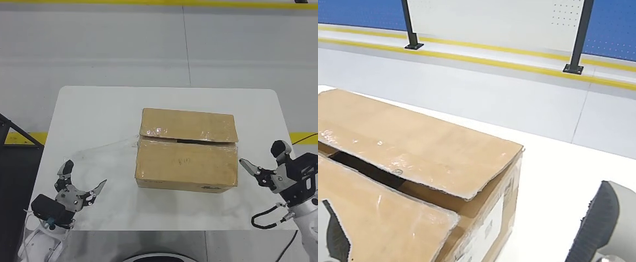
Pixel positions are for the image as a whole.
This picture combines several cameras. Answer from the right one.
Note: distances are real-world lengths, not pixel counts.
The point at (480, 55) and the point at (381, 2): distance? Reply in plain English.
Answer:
Around 1.08 metres, point to point.
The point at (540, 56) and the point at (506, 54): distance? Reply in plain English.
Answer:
Around 0.28 metres, point to point.
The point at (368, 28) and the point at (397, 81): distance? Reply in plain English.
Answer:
Around 1.11 metres, point to point.
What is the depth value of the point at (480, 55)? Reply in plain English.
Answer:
The point at (480, 55) sits about 2.35 metres away.
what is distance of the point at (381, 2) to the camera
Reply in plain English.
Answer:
2.58 metres, roughly.
